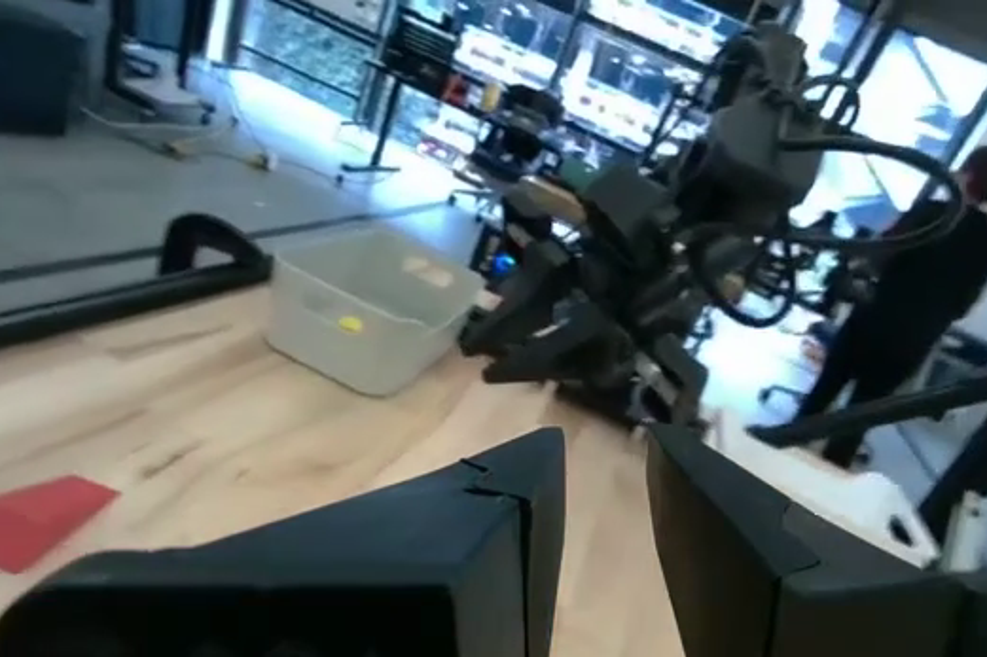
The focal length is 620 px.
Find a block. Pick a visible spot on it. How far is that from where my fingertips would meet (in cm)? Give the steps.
Where the fingertips would meet: at (605, 454), depth ≈ 11.0 cm
Block: at (21, 521), depth ≈ 28.2 cm
Forward = object depth − fingertip depth = 28.2 − 11.0 = 17.2 cm
Right of the fingertips ≈ -25.4 cm
Down from the fingertips ≈ 6.2 cm
Straight-line distance = √(forward² + right² + down²) = √(17.2² + (-25.4)² + 6.2²) = 31.3 cm
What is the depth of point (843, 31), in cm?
365.4
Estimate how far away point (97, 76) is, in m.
3.335
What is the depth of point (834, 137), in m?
0.334
